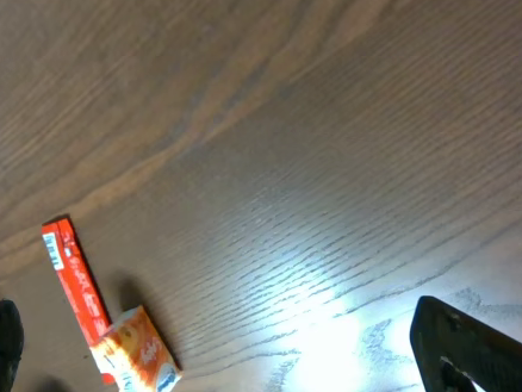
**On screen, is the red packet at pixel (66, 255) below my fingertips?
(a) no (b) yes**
a

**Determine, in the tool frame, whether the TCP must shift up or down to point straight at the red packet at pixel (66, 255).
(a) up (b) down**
b

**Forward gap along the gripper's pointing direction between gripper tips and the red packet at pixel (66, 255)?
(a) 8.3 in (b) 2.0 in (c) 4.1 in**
a

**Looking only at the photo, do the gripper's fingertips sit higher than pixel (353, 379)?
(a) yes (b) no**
a

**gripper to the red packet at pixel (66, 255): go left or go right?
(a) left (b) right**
a

